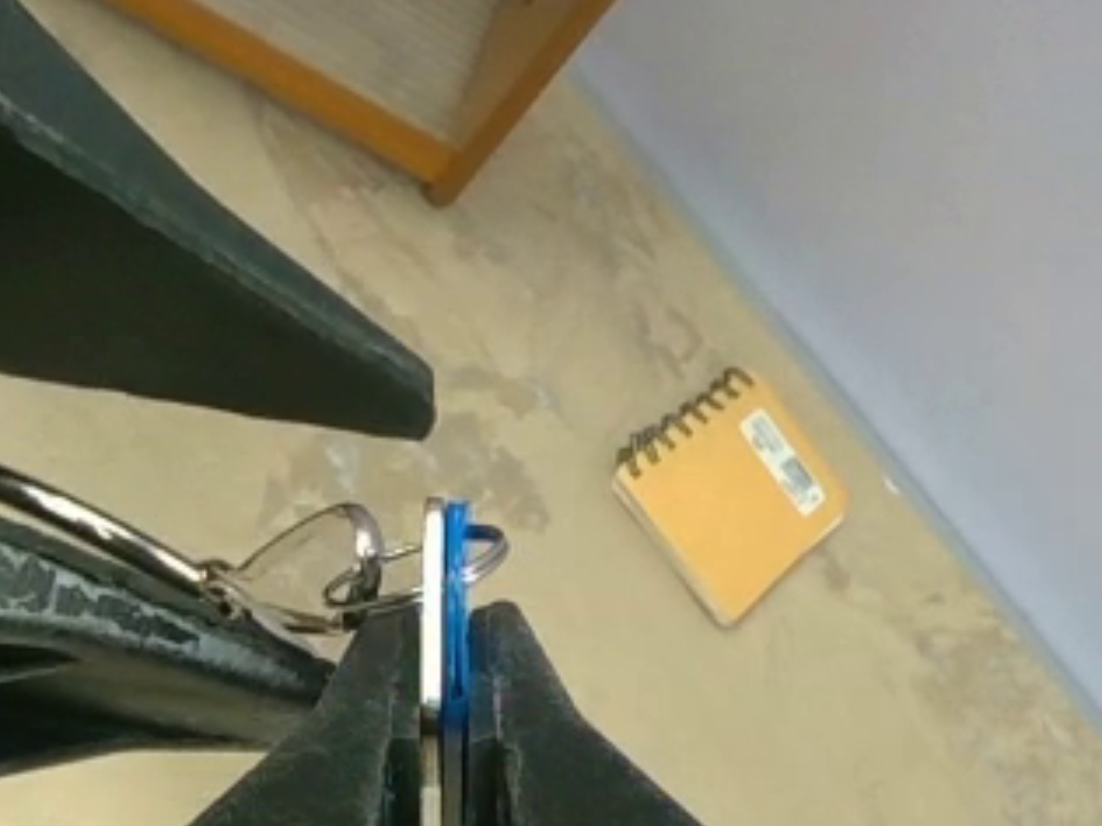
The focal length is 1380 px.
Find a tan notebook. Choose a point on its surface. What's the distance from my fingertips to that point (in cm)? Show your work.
Where the fingertips would meet: pixel (446, 626), depth ≈ 15.0 cm
Tan notebook: pixel (725, 481), depth ≈ 59.7 cm
Forward = object depth − fingertip depth = 59.7 − 15.0 = 44.7 cm
Right of the fingertips ≈ 11.8 cm
Down from the fingertips ≈ -1.5 cm
Straight-line distance = √(forward² + right² + down²) = √(44.7² + 11.8² + (-1.5)²) = 46.3 cm
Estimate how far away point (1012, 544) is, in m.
0.68
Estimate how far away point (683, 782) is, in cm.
53.9
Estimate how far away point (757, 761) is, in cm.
55.9
